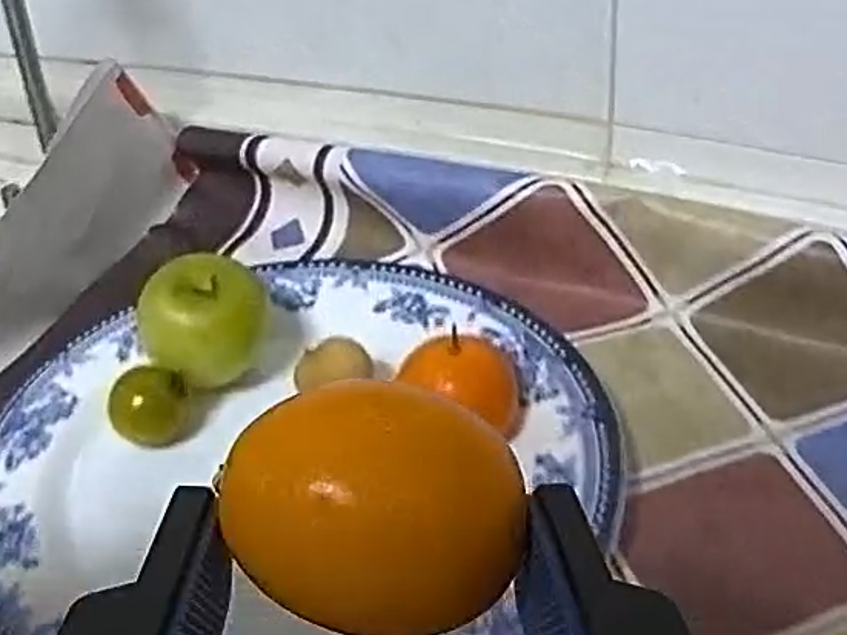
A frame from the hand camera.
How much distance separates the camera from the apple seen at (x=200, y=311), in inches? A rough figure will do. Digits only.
13
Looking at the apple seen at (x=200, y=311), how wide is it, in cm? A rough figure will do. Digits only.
5
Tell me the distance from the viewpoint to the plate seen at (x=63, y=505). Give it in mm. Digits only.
301
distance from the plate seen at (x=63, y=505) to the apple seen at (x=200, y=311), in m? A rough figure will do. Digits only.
0.08
